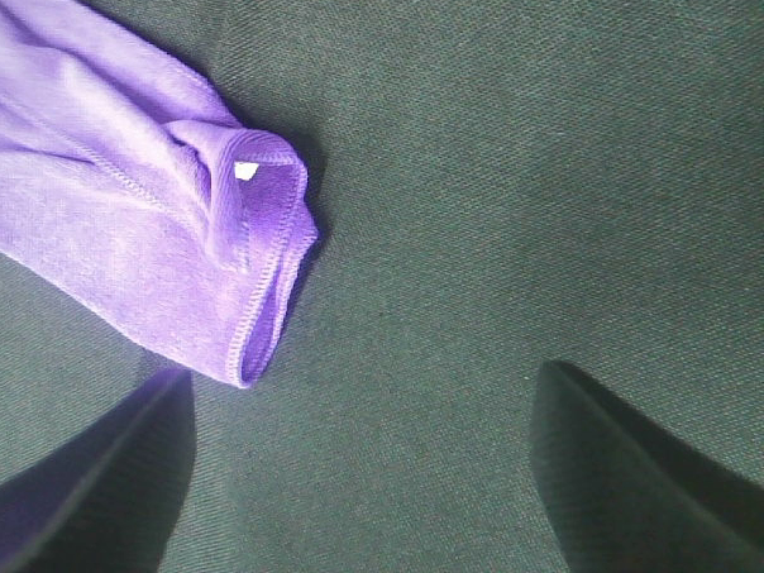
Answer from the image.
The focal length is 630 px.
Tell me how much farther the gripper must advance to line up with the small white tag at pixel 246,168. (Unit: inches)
About 6.5 in, forward only.
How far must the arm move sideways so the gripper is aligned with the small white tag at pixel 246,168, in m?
My estimate is 0.045 m left.
